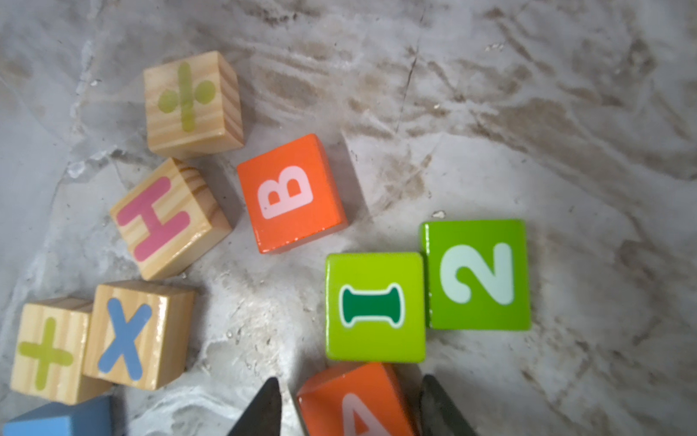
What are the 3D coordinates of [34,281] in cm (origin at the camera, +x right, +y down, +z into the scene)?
(-13.4, 2.6, 12.4)

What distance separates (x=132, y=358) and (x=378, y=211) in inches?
3.80

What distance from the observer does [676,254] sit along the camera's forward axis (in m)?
0.089

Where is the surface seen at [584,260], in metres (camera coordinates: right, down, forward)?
(0.076, 0.013, 0.093)

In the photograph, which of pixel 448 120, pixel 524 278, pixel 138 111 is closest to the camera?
pixel 524 278

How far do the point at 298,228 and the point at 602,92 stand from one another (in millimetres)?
109

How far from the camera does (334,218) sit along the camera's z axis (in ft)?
0.299

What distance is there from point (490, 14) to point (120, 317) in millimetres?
164

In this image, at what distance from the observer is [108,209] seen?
122mm

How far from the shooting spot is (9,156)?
0.132 m

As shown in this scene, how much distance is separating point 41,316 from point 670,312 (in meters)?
0.212

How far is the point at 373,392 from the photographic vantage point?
84 mm

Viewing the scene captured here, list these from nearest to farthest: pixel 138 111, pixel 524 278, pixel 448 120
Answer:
1. pixel 524 278
2. pixel 448 120
3. pixel 138 111

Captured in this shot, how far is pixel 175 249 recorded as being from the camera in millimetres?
99

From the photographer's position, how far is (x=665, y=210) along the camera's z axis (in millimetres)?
91

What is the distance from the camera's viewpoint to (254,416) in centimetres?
7.5

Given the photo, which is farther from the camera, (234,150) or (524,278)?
(234,150)

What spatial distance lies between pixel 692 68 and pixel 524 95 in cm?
5.1

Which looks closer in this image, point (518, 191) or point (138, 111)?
point (518, 191)

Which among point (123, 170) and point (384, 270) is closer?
point (384, 270)

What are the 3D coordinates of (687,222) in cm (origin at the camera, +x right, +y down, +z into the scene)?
(10.6, 0.1, 8.9)

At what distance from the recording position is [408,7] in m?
0.110

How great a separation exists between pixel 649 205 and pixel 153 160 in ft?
0.590
